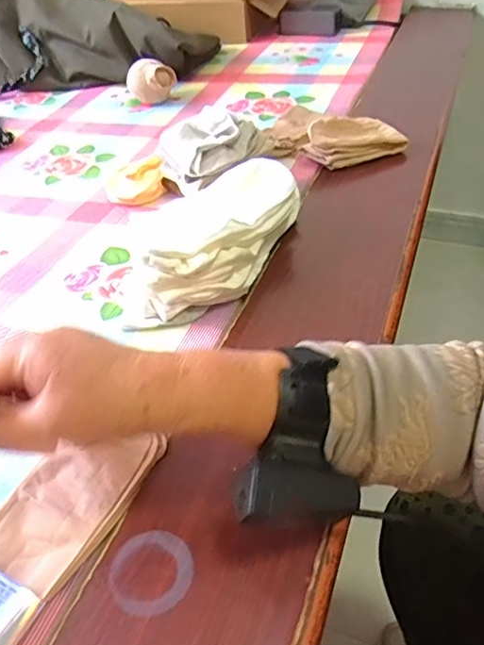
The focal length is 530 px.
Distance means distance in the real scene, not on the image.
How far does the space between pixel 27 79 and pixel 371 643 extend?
1.173m

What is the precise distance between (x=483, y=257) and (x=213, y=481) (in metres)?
1.534

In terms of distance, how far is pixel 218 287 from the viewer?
1.593ft

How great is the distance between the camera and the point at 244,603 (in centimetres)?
30.7

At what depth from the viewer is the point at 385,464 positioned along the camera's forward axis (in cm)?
30.8

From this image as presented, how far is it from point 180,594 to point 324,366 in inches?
6.23

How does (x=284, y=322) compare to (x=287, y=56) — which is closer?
(x=284, y=322)

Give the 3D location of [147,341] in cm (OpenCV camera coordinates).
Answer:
(-8.6, 1.8, 48.0)

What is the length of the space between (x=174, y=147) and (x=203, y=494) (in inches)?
17.24

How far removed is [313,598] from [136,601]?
10.3 cm

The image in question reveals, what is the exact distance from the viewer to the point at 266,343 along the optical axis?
47.2cm

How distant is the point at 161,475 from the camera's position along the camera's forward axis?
0.370m

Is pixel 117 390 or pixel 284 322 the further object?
pixel 284 322

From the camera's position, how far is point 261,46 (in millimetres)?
1119

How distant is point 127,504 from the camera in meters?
0.355

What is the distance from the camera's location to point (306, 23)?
3.825 feet

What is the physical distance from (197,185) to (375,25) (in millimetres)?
799

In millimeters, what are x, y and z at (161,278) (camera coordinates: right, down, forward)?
(-71, -39, 468)

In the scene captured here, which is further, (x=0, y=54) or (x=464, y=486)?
(x=0, y=54)

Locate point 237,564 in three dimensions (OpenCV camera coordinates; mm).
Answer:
(-3, 147, 323)

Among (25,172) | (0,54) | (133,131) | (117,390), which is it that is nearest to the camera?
(117,390)

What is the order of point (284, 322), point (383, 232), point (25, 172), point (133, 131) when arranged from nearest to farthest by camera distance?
point (284, 322) → point (383, 232) → point (25, 172) → point (133, 131)

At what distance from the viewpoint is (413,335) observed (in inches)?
67.22
